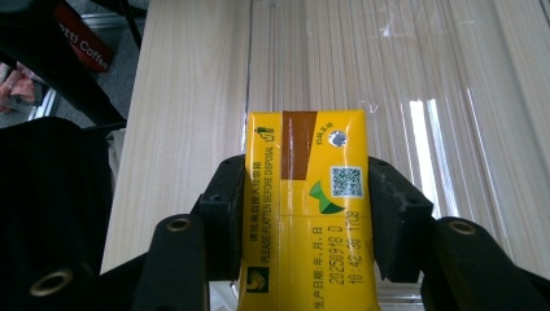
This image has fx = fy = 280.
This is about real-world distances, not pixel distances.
spatial distance pixel (140, 108) to pixel (343, 31) = 0.189 m
real distance pixel (471, 126) to pixel (362, 284) = 0.191 m
deeper object, pixel (394, 259) vs pixel (471, 126) = pixel (471, 126)
greater camera distance (pixel (310, 283), pixel (140, 108)) = pixel (140, 108)
pixel (343, 31) distance from lens = 0.246 m
deeper of pixel (362, 284) and pixel (165, 100) = pixel (165, 100)
